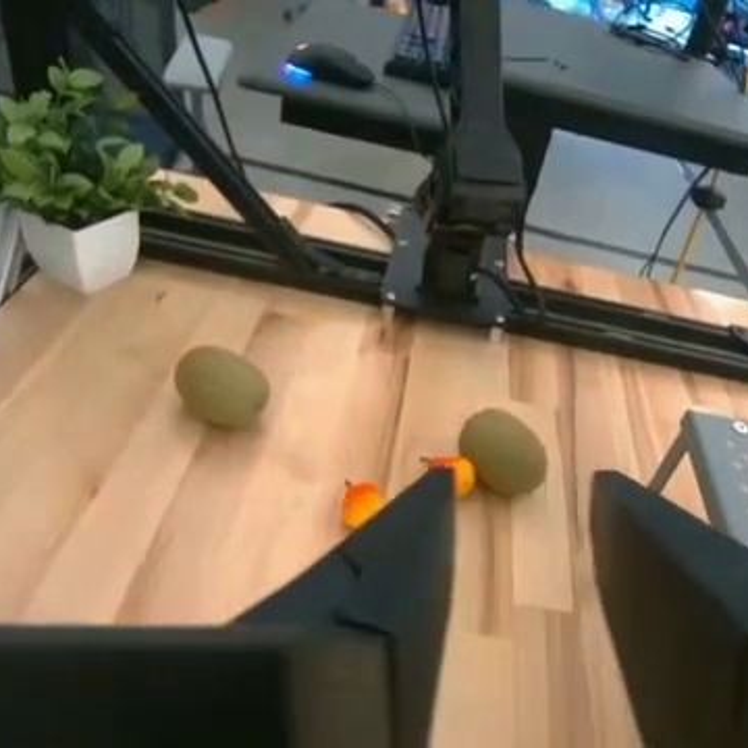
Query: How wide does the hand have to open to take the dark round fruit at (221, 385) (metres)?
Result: Best guess: 0.069 metres.
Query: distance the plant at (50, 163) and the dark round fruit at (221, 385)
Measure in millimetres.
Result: 214 millimetres or so.
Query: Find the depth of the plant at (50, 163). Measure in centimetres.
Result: 49.9 centimetres or so.
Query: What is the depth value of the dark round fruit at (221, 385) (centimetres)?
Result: The depth is 48.0 centimetres.
